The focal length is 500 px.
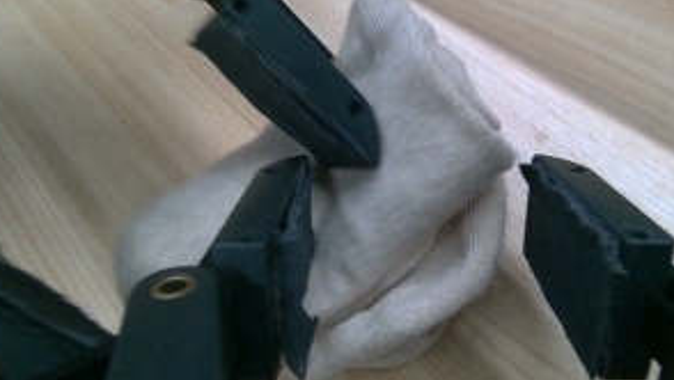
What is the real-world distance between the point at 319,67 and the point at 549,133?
0.071 m

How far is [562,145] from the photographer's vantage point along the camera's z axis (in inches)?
4.91

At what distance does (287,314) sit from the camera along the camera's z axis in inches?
2.78

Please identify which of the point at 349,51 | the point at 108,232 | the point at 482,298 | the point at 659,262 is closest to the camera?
the point at 659,262

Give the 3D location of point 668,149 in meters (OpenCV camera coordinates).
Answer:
(0.083, -0.010, 0.117)

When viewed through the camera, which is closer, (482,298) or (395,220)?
(395,220)

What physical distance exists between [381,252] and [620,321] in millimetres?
41

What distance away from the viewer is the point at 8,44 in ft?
0.642

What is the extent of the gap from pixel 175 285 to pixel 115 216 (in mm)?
99

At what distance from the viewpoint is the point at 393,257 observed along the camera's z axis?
0.305ft

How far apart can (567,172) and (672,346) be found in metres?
0.031

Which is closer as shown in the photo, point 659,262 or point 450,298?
point 659,262

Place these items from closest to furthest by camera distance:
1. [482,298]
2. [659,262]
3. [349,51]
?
1. [659,262]
2. [349,51]
3. [482,298]

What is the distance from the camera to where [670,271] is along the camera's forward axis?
0.197 feet

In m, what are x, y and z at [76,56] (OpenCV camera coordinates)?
(-0.093, -0.048, 0.184)

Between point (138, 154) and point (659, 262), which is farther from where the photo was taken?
point (138, 154)

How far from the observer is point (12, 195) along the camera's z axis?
6.45 inches

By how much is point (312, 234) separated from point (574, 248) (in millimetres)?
44

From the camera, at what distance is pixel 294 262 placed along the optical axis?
0.071m

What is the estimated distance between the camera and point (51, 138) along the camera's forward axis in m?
0.170

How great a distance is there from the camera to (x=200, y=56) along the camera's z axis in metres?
0.169

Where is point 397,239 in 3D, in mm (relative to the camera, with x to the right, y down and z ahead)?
(11, 9, 91)

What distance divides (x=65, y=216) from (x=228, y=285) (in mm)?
112
